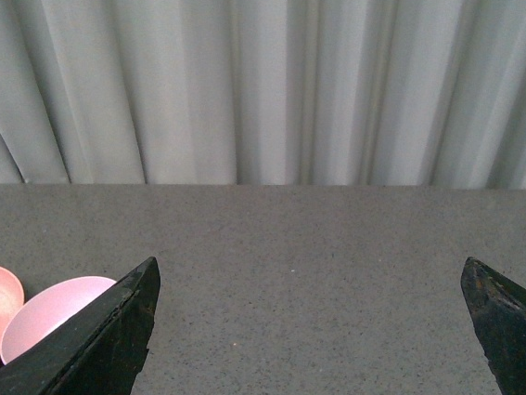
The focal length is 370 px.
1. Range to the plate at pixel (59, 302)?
It's 16.1 inches away.
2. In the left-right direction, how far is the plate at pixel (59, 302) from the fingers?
Looks like 9.7 inches left.
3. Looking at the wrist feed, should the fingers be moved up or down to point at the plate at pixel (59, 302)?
Down from the camera's view.
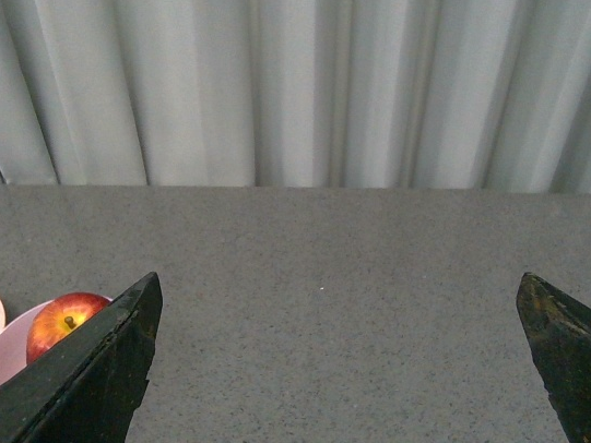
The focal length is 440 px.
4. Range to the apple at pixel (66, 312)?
It's 13.3 inches away.
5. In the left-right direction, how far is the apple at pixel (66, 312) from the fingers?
Looks like 7.4 inches left.
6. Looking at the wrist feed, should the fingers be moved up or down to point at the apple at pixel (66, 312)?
Down from the camera's view.
